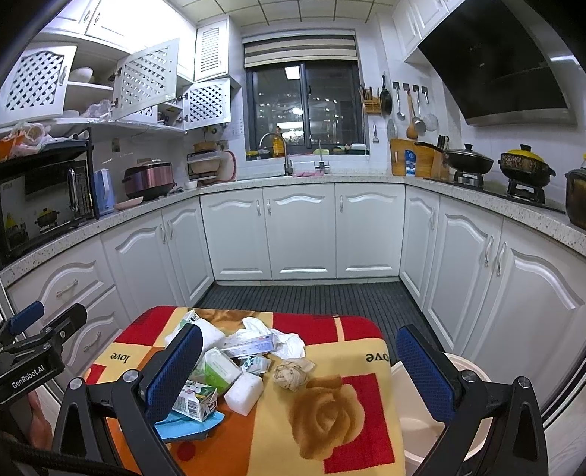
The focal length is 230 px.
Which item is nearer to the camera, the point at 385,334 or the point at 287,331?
the point at 287,331

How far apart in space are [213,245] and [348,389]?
1.491 metres

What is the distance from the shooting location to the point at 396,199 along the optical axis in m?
1.379

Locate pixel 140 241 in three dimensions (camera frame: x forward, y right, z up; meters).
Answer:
(0.895, -0.703, 0.001)

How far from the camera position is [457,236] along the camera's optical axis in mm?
775

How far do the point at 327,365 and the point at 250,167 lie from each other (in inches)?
73.99

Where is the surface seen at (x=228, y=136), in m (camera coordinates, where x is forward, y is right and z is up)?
(1.892, -0.577, 0.925)

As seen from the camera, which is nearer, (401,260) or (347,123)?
(401,260)

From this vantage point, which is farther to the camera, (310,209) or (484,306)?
(310,209)

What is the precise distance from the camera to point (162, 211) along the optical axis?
1.081 metres

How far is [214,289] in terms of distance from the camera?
1.648 meters

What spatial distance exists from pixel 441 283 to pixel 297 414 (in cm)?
96.4

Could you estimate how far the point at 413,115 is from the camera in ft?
4.678

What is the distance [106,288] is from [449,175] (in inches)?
82.91

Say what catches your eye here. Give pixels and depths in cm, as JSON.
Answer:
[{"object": "crumpled beige paper ball", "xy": [292, 375], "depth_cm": 27.8}, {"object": "dark ribbed floor mat", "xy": [312, 295], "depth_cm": 149.7}, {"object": "crumpled white tissue", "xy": [283, 340], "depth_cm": 38.1}]

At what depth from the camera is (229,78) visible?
146.1cm

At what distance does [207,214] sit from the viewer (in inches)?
60.45

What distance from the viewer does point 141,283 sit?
34.72 inches
